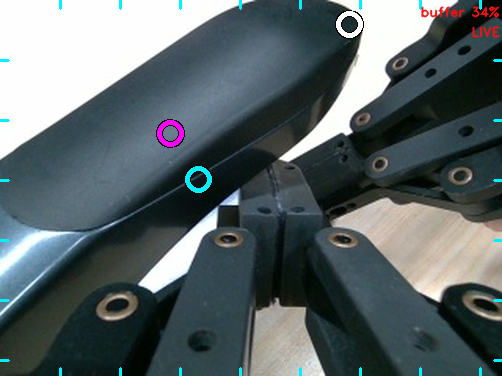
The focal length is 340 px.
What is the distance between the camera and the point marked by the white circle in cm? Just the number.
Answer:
8.7
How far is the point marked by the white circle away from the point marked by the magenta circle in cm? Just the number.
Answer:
5.4
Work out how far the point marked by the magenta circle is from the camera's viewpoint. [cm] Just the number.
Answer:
7.3
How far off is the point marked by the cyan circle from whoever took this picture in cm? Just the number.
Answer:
7.5
